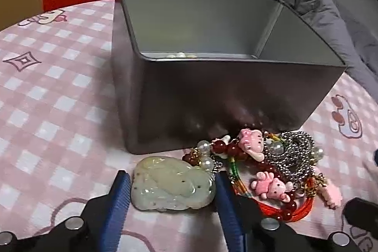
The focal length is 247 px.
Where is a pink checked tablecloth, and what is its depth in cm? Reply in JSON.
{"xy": [12, 126], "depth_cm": 13.2}
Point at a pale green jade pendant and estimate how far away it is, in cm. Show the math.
Location: (171, 187)
Edges: (173, 210), (173, 157)
Span in pixels = 210 - 157 = 53 px
Actual span: about 2.8 cm
Distance = focal length * actual span / span in pixels = 247 * 2.8 / 53 = 13.0 cm
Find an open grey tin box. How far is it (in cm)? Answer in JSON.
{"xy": [223, 110], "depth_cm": 12.9}
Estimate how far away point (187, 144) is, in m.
0.147
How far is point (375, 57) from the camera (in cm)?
85.0
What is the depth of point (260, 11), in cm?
19.2
